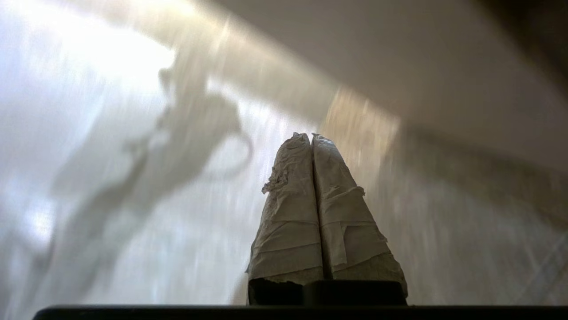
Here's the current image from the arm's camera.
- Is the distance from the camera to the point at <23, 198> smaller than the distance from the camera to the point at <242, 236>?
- Yes.
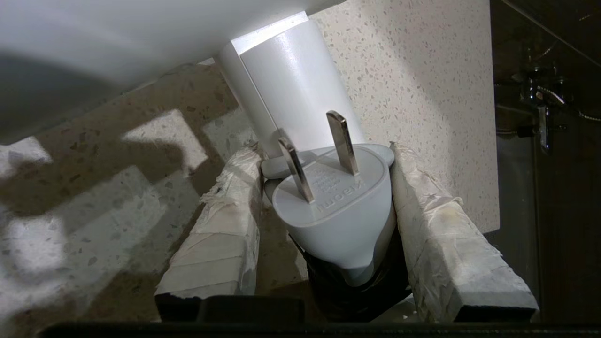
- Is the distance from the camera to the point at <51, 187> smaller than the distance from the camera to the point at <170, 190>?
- Yes.
